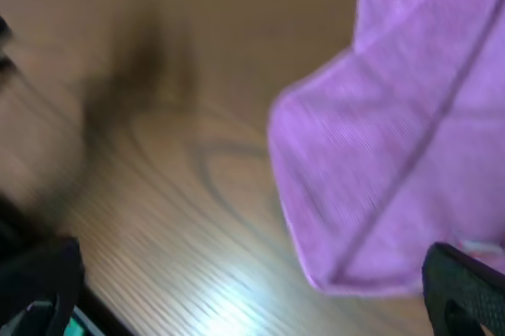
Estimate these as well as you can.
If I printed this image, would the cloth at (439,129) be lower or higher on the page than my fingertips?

higher

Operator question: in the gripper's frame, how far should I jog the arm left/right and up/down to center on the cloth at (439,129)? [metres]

right: 0.137; down: 0.029

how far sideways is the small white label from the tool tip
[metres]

right: 0.147

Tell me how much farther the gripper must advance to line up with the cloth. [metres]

0.165

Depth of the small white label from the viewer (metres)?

0.222

